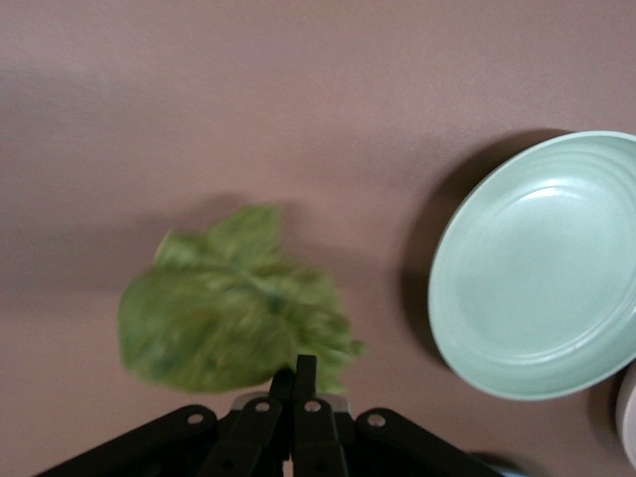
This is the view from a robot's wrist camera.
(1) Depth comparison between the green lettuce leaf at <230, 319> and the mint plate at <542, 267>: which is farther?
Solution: the mint plate
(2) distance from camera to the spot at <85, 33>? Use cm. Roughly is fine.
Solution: 20 cm
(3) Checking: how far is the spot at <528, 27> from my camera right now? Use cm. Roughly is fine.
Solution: 23 cm
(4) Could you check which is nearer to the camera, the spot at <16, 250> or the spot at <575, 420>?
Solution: the spot at <16, 250>
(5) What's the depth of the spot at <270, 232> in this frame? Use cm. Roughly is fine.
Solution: 19 cm
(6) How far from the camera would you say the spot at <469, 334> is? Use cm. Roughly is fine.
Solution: 28 cm
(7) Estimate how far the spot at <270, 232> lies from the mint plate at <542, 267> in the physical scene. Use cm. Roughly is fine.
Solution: 20 cm
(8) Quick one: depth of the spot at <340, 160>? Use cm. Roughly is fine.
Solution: 24 cm
